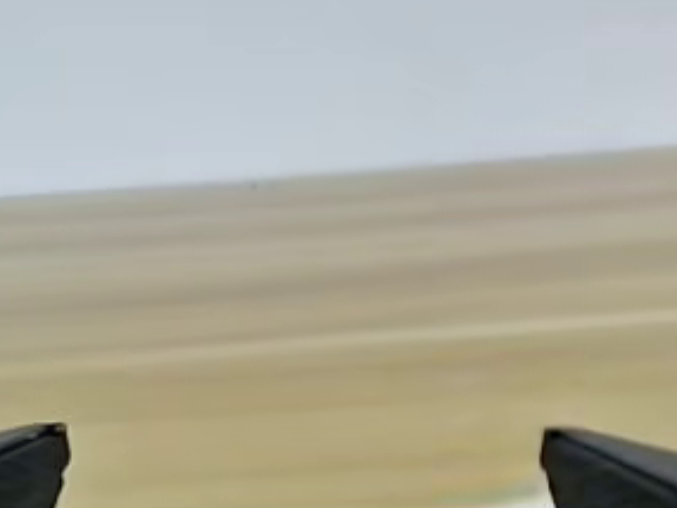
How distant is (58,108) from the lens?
52.3 centimetres

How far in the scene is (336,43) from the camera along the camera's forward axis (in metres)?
0.529

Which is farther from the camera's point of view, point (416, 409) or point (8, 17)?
point (8, 17)

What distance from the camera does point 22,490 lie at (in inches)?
3.22

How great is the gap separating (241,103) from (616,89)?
27.1cm

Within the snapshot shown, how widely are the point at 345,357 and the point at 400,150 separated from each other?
30.2 cm

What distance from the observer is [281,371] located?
0.898 feet

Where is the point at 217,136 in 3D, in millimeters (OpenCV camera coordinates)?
(-90, -85, 540)

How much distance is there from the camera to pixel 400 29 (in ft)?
1.742

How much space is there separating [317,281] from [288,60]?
228 mm

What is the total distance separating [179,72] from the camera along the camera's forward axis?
52.4 cm

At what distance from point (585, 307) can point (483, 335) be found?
5.2cm

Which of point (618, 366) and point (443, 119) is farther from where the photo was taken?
point (443, 119)

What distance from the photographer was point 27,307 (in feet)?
1.124

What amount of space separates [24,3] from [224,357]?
33.8cm

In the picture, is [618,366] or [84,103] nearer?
[618,366]

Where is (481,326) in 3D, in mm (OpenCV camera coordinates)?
(59, 31, 303)

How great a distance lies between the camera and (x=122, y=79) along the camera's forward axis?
1.708 feet

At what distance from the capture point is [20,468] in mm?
81

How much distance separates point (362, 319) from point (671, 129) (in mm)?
362

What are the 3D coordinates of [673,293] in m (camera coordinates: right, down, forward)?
(0.146, 0.018, 0.325)
